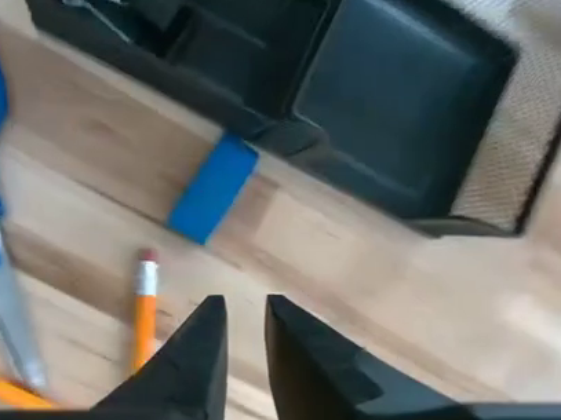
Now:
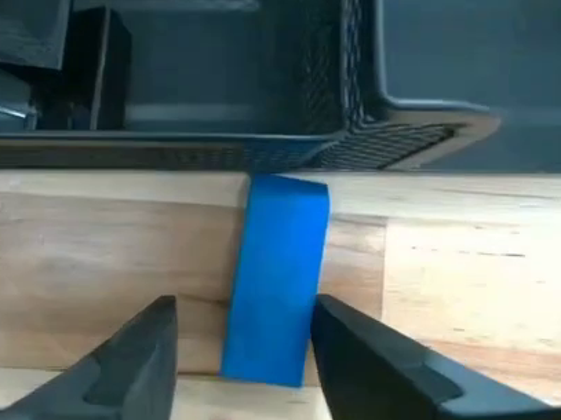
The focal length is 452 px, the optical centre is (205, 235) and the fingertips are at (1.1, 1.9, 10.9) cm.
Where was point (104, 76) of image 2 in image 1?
[179, 43]
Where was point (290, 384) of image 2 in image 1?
[200, 243]
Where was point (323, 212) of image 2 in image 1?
[250, 167]
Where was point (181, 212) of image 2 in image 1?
[181, 132]
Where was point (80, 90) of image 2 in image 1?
[163, 43]
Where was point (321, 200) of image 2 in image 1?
[253, 160]
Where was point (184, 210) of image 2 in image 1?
[183, 132]
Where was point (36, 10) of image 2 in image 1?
out of view
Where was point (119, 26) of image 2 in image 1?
[197, 22]
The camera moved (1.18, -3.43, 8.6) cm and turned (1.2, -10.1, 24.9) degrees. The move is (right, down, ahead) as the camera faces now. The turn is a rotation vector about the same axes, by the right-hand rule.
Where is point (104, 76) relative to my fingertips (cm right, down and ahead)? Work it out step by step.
In image 1: (179, 43)
Lens distortion: small
Corrected for the turn = (179, 43) rotated by (-1.2, 10.1, -24.9) degrees = (181, 67)
Parallax in x = 181 - 104 = 77 px
Pixels from centre = 181 - 205 = -24 px
Depth = (focal length * move right - pixels from centre * move ahead) / parallax = (452 * 1.18 - (-24) * 8.6) / 77 = (533.36 - (-206.4)) / 77 = 739.76 / 77 = 9.6 cm
Right of the camera = (x - centre x) * depth / focal length = (104 - 205) * 9.6 / 452 = -2.1 cm
Down from the camera = (y - centre y) * depth / focal length = (76 - 235) * 9.6 / 452 = -3.4 cm
From the fingertips = (right, down, depth) - fingertips = (-2.1, -3.4, 9.6) - (1.1, 1.9, 10.9) = (-3.2, -5.3, -1.3) cm
If I closed now, would that point be between the fingertips? no
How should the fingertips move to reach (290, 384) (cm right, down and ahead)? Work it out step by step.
In image 1: (200, 243)
Lens distortion: small
Corrected for the turn = (200, 243) rotated by (-1.2, 10.1, -24.9) degrees = (284, 237)
Parallax in y = 237 - 384 = -147 px
Pixels from centre = 237 - 235 = 2 px
Depth = (focal length * move down - pixels from centre * move ahead) / parallax = (452 * (-3.43) - 2 * 8.6) / (-147) = (-1550.36 - 17.2) / (-147) = -1567.56 / (-147) = 10.7 cm
Right of the camera = (x - centre x) * depth / focal length = (290 - 205) * 10.7 / 452 = 2.0 cm
Down from the camera = (y - centre y) * depth / focal length = (384 - 235) * 10.7 / 452 = 3.5 cm
From the fingertips = (right, down, depth) - fingertips = (2.0, 3.5, 10.7) - (1.1, 1.9, 10.9) = (0.9, 1.6, -0.2) cm
If I closed now, would that point be between the fingertips? maybe
